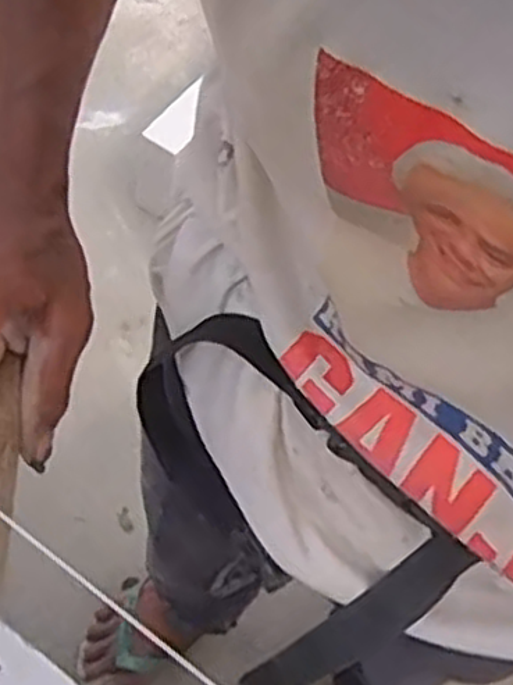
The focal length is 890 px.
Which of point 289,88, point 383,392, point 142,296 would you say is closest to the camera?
point 289,88

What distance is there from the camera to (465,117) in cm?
22.9

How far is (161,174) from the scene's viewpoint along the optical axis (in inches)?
57.83

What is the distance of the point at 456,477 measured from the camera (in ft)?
1.22

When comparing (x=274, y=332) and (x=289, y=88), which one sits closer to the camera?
(x=289, y=88)

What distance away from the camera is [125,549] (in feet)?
4.32

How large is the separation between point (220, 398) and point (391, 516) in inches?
3.71

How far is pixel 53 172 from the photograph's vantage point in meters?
0.42

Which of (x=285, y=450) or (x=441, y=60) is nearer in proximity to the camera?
(x=441, y=60)

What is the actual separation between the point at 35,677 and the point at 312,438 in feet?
0.57

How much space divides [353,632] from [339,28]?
11.92 inches

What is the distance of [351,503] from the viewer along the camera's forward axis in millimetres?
423

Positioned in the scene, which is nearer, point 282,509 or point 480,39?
point 480,39

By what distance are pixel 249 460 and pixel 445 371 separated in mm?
132

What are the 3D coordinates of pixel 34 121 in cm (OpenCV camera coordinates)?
(-10.6, -10.6, 41.0)

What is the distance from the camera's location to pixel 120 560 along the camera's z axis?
1.31m

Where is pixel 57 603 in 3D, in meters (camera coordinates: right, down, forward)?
(-0.264, 0.337, 1.217)

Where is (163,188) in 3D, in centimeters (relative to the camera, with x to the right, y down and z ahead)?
(-15.6, -26.0, 146.7)

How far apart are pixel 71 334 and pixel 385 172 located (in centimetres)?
20.1

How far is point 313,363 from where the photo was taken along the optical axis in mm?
385

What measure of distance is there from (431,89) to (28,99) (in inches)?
9.48

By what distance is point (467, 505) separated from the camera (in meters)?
0.37

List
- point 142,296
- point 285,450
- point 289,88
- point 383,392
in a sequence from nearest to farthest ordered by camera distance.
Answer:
1. point 289,88
2. point 383,392
3. point 285,450
4. point 142,296
